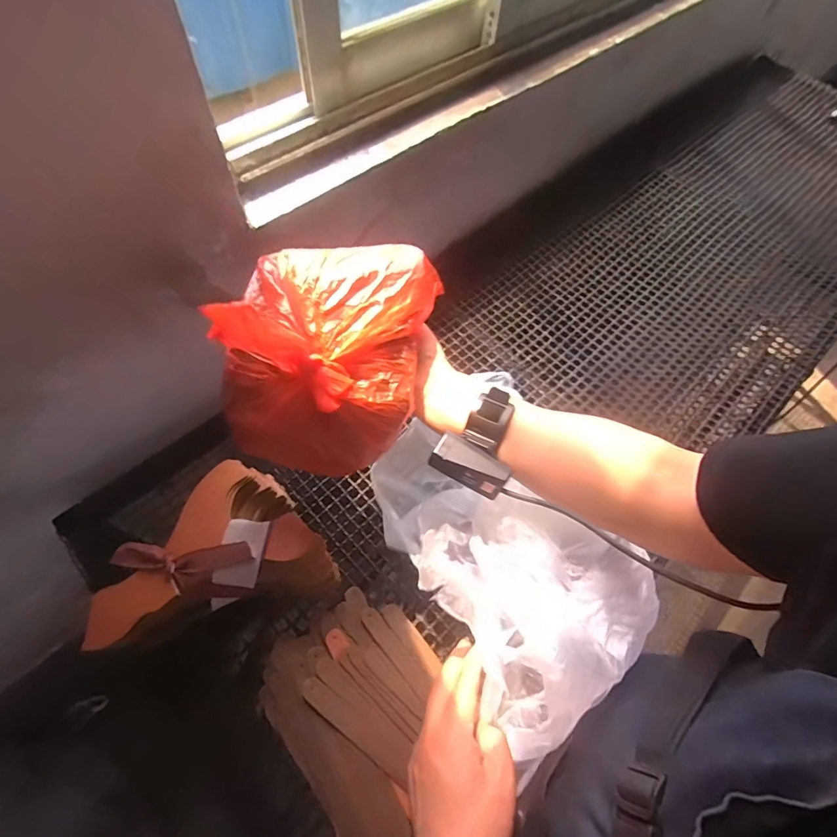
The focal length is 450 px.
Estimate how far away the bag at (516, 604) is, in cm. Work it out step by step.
Opposite edges: (371, 466), (615, 685)
Real span ~ 34.8 cm
Apparent span = sqrt((615 - 371)**2 + (685 - 466)**2) = 328 px
Depth = focal length * real span / apparent span = 450 * 34.8 / 328 = 47.7 cm
